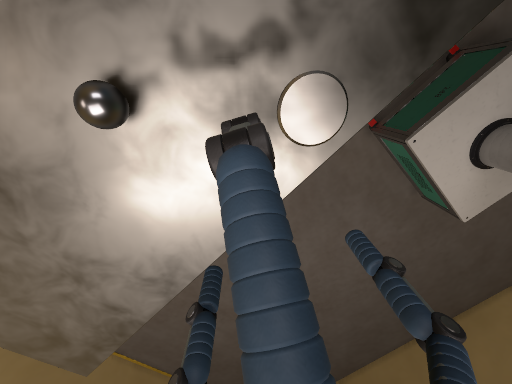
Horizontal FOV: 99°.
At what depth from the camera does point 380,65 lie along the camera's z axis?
0.233 m

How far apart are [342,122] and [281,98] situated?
75 mm

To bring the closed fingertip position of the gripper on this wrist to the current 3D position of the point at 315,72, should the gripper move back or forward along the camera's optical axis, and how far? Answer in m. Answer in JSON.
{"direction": "forward", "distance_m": 0.052}

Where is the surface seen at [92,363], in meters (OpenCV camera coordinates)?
(-0.316, 0.332, 0.421)

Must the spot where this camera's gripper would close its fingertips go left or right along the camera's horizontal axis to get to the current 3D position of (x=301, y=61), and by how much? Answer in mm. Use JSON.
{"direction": "right", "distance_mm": 34}

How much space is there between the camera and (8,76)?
0.717ft

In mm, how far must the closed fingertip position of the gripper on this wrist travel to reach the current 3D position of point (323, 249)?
1371

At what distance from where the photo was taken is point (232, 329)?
1716 millimetres

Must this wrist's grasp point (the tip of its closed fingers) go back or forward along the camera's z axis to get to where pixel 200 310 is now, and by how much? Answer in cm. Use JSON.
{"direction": "back", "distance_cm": 2.0}

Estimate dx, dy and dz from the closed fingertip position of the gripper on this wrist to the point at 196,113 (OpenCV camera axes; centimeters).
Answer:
(-7.9, -11.0, 6.9)

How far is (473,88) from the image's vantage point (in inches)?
29.67

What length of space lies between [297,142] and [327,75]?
2.92 inches

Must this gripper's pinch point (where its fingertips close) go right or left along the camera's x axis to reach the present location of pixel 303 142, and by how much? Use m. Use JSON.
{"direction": "right", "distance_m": 0.043}

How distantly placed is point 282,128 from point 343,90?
7.5 centimetres

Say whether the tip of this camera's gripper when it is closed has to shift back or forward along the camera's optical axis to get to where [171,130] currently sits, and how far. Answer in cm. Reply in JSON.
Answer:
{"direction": "forward", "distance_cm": 7.5}

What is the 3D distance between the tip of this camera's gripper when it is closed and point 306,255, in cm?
136.6

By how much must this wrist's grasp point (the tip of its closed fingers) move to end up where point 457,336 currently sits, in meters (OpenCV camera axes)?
(0.082, 0.046, -0.071)

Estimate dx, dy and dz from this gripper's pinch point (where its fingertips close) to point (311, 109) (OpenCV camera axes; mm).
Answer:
(48, -114, 66)

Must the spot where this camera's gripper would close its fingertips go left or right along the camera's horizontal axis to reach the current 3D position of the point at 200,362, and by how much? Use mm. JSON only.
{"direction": "left", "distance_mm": 45}

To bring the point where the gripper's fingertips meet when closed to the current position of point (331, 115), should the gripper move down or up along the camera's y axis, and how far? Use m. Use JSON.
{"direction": "up", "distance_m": 0.108}
